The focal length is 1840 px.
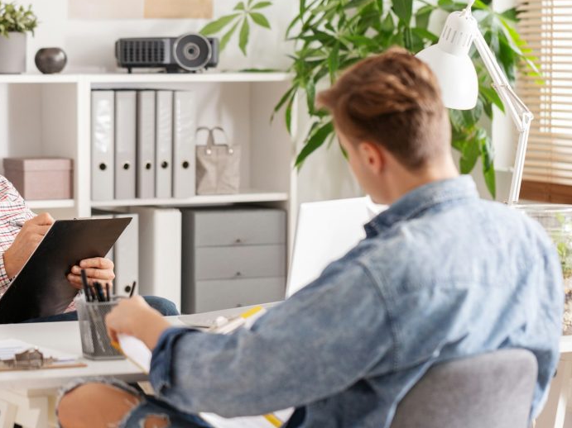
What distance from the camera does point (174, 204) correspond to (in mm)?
6181

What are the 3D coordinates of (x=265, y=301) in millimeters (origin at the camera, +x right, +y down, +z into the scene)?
(-70, 297, 6219)

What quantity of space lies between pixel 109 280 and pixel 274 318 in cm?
148

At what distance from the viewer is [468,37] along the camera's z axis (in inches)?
155

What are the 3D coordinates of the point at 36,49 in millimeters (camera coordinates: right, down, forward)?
(-830, -547, 6129)

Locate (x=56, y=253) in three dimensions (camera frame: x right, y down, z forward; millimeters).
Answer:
(-466, 80, 3742)

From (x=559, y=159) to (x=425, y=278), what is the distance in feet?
12.8

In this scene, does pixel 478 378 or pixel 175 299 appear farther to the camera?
pixel 175 299

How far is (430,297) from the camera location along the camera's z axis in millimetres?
2398

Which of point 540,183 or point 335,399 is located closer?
point 335,399

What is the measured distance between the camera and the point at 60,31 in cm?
618

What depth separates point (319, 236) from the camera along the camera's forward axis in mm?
3754

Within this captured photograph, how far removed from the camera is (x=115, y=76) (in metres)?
5.88

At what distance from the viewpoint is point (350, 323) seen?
2.37m

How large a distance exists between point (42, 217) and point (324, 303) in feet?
5.40

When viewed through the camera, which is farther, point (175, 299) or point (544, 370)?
point (175, 299)

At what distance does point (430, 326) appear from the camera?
2.41m

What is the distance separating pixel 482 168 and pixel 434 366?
3.96 metres

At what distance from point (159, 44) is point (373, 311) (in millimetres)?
3701

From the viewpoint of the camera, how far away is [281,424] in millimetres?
2940

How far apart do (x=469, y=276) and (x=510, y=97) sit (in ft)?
6.06
